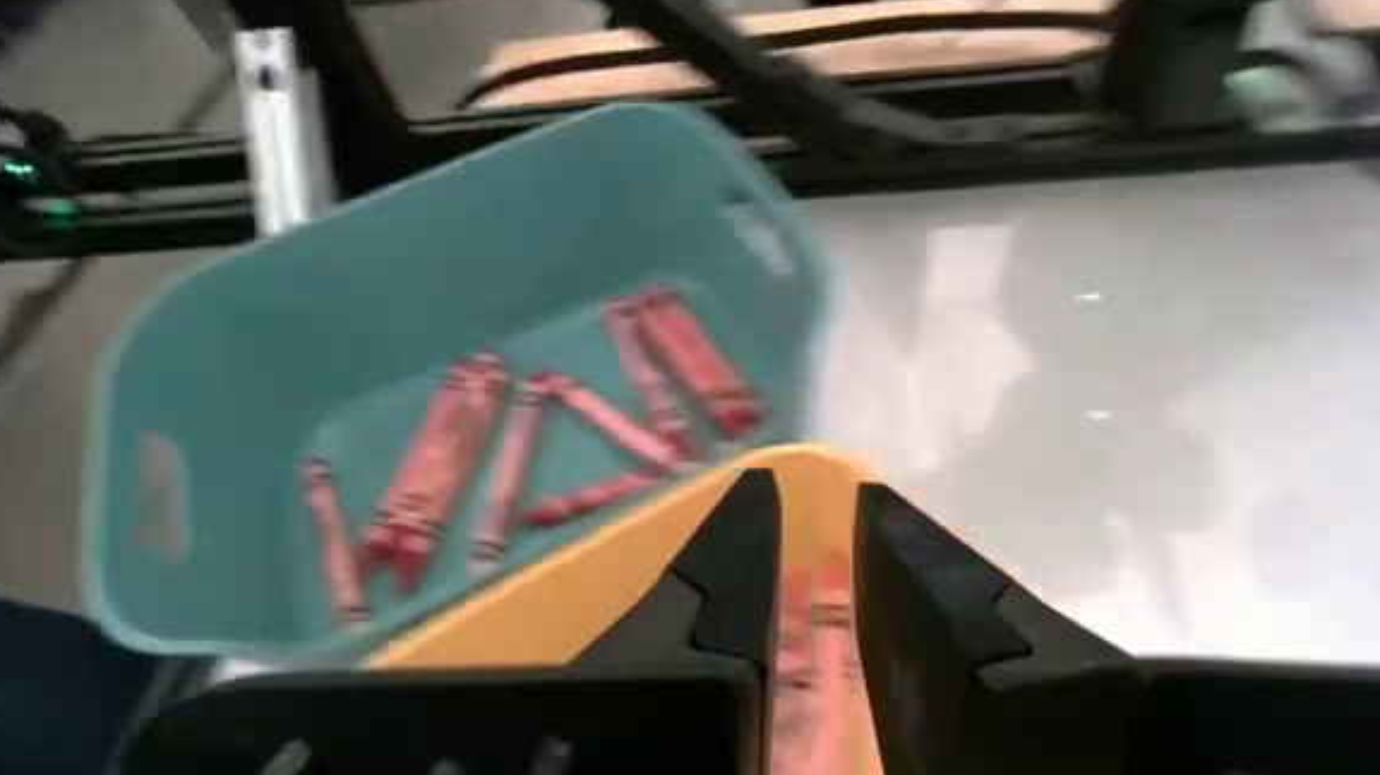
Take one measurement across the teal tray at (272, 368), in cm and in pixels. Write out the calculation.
True size ~ 20.6 cm
Opposite edges: (84, 559), (792, 204)
Size in pixels = sqrt((792 - 84)**2 + (559 - 204)**2) = 792 px
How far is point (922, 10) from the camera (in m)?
0.433
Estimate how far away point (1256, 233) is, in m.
0.322
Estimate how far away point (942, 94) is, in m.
0.372
